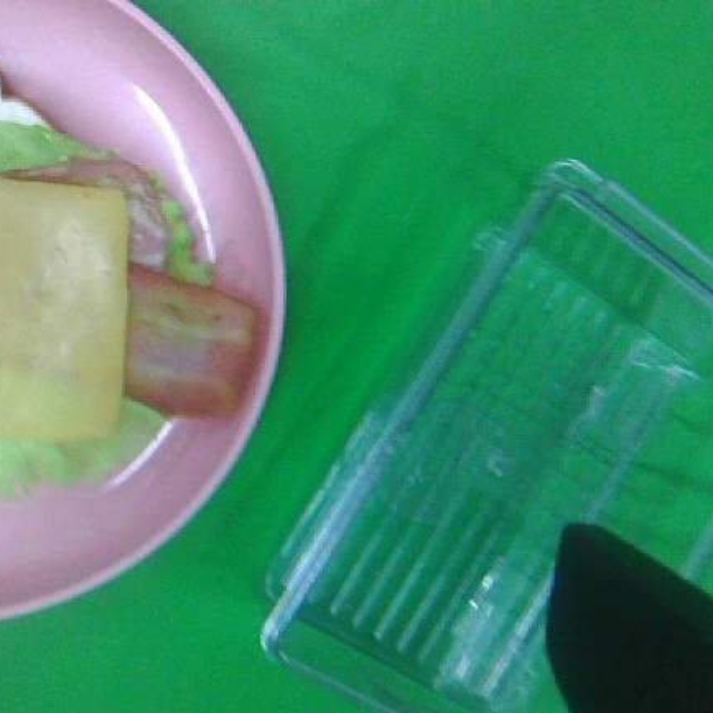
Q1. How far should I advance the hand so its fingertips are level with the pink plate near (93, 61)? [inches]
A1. 7.2

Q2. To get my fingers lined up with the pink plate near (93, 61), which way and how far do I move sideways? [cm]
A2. left 4.7

